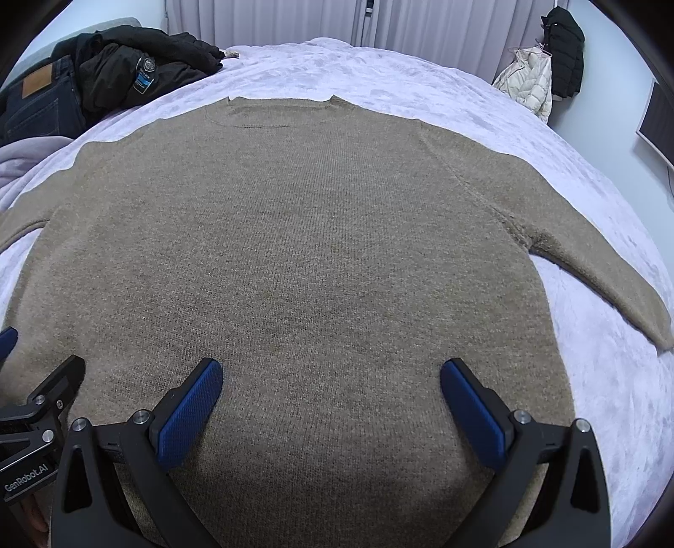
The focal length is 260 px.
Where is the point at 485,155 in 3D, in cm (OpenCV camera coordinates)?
(16.4, -13.9, 21.0)

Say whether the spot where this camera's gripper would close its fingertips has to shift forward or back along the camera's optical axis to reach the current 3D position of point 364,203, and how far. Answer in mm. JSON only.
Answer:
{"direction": "forward", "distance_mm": 26}

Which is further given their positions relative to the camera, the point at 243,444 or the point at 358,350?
the point at 358,350

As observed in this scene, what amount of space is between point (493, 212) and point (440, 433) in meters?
0.154

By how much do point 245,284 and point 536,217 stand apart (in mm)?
229

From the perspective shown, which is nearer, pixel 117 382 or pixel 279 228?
pixel 117 382

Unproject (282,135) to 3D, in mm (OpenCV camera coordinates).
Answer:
(-45, -142, 210)

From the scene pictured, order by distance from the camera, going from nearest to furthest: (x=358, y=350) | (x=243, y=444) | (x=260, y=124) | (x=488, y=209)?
1. (x=243, y=444)
2. (x=358, y=350)
3. (x=488, y=209)
4. (x=260, y=124)

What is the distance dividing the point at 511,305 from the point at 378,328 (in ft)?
0.257

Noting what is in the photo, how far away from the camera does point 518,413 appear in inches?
2.39

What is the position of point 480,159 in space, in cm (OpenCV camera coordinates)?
(15.1, -12.8, 20.5)

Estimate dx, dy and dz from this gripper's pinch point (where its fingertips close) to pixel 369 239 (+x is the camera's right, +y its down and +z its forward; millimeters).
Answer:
(20, -62, 6)

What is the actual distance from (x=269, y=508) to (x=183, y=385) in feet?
0.180

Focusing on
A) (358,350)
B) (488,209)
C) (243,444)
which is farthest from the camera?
(488,209)

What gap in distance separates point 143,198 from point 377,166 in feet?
0.605

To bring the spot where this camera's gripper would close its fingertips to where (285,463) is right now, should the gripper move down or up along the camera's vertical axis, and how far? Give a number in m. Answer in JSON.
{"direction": "down", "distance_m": 0.025}

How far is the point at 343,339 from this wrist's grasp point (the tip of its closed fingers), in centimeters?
3.2

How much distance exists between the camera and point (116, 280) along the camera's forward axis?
109mm

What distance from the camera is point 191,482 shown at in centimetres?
6.8

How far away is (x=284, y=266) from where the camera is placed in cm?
12.2

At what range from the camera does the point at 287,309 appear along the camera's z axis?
0.109 metres

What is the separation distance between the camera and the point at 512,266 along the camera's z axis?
0.130 metres

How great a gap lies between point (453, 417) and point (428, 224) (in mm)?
110

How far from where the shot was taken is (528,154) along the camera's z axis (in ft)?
0.819

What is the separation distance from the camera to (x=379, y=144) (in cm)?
21.1

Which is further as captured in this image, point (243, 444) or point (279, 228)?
point (279, 228)

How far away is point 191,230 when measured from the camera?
13.3 centimetres
